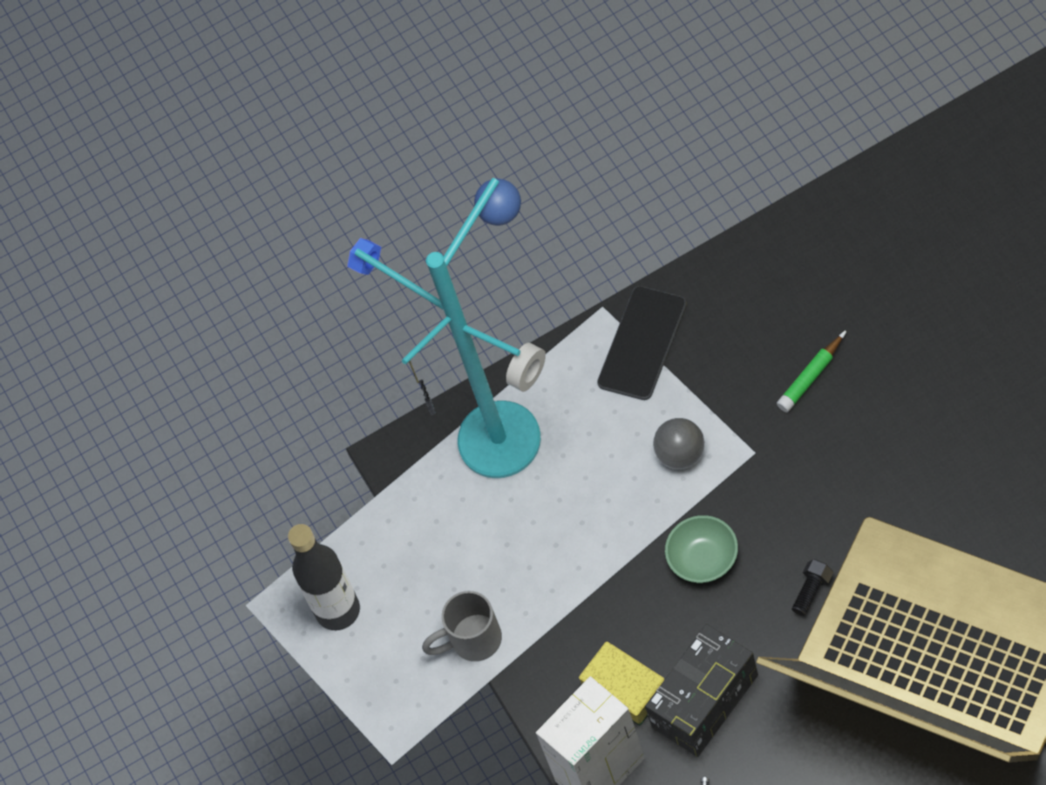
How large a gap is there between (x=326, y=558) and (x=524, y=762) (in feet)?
2.676

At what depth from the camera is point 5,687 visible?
5.112 metres

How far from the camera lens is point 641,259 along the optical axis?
5.278 m

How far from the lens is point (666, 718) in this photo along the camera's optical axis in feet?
13.649

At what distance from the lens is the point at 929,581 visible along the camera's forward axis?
13.969ft

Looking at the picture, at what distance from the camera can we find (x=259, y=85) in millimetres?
5533

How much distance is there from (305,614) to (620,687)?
436 mm

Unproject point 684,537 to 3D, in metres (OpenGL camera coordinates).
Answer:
(0.206, -0.185, -4.337)

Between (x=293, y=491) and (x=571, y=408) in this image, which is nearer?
(x=571, y=408)

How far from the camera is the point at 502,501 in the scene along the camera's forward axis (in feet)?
14.473

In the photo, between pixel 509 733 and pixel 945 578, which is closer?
pixel 945 578

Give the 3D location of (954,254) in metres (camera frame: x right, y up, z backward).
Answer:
(0.566, 0.182, -4.475)

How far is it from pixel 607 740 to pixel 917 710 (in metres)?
0.376

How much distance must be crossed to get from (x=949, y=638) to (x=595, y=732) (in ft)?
1.569

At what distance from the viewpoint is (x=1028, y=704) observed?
4.164 metres

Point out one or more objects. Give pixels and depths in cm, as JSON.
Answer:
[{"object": "nut", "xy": [359, 262], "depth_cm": 417.3}, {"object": "ball", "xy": [499, 203], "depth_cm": 406.5}]

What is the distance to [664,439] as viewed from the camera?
4346 mm

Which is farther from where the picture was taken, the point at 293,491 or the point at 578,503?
the point at 293,491
